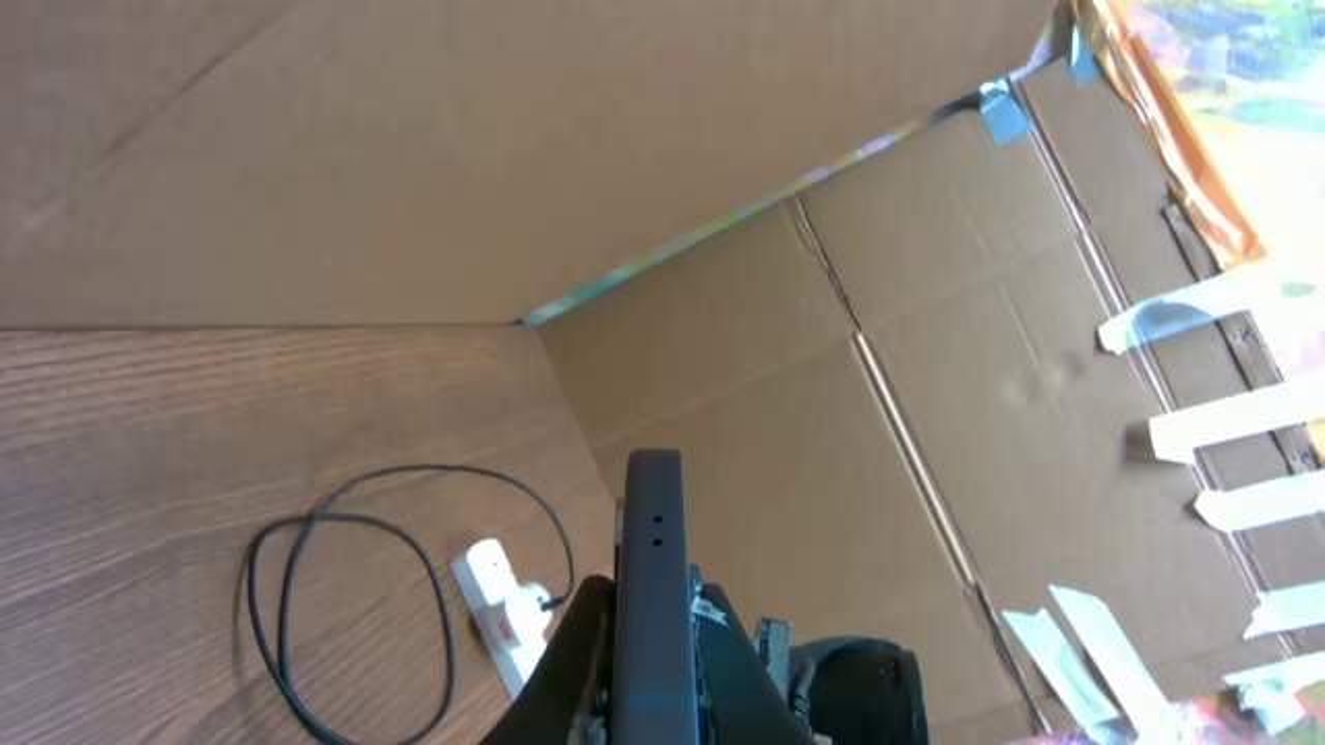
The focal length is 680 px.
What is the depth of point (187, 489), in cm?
46.4
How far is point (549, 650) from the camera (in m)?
0.071
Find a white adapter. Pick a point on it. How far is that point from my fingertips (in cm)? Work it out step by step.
Where the fingertips would meet: pixel (657, 611), depth ≈ 9.5 cm
White adapter: pixel (504, 601), depth ≈ 65.3 cm
Ahead = object depth − fingertip depth = 65.3 − 9.5 = 55.8 cm
Right of the fingertips ≈ -15.5 cm
Down from the fingertips ≈ 18.8 cm
Distance = √(ahead² + right² + down²) = √(55.8² + (-15.5)² + 18.8²) = 60.9 cm
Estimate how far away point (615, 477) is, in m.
1.056
